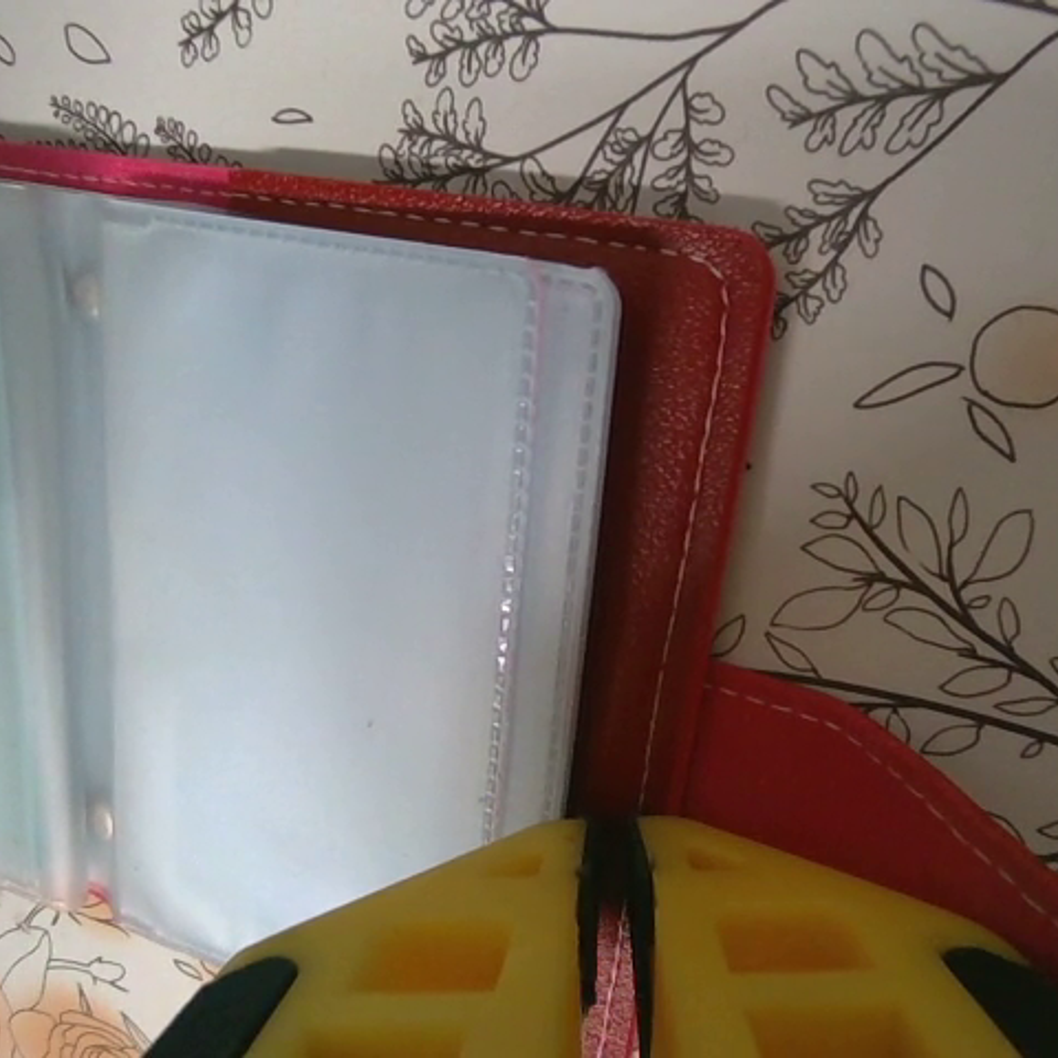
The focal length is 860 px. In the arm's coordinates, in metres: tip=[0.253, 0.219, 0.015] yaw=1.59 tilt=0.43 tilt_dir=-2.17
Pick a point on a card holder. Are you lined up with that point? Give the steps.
Card holder: at (247, 486)
Spot straight below the gripper: (615, 855)
Offset right in the picture ≈ -0.040 m
Offset up in the picture ≈ 0.040 m
Picture right, in the arm's axes = (cos(yaw), sin(yaw)) = (cos(1.59), sin(1.59)) = (-0.019, 1.000)
Picture up, in the arm's axes = (-sin(yaw), cos(yaw)) = (-1.000, -0.019)
Move = offset right * picture right + offset up * picture up = -0.040 * (-0.019, 1.000) + 0.040 * (-1.000, -0.019) = (-0.039, -0.041) m
Goal = tip + move = (0.253, 0.219) + (-0.039, -0.041) = (0.214, 0.178) m
Length of the move = sqrt((-0.039)^2 + (-0.041)^2) = 0.057 m
Lined up (within 0.02 m)? 0.057 >= 0.02, so no
